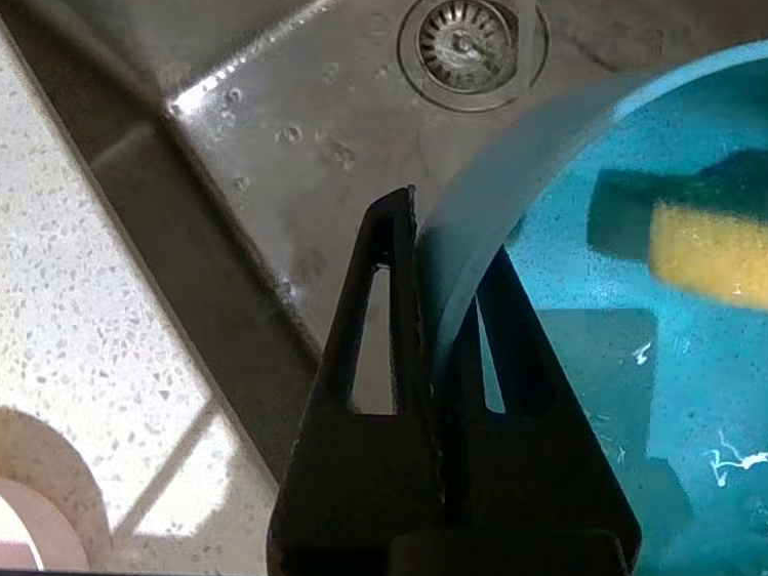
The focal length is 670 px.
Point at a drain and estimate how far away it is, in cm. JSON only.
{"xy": [461, 23], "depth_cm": 49.5}
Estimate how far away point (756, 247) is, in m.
0.134
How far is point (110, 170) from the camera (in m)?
0.320
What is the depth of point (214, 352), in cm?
28.1
